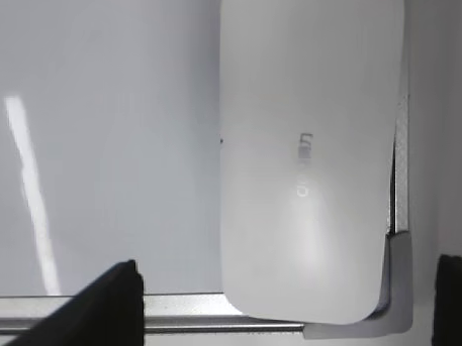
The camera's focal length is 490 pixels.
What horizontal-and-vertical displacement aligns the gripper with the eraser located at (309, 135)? right by 10 mm / up by 17 mm
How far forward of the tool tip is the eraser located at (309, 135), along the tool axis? about 69 mm
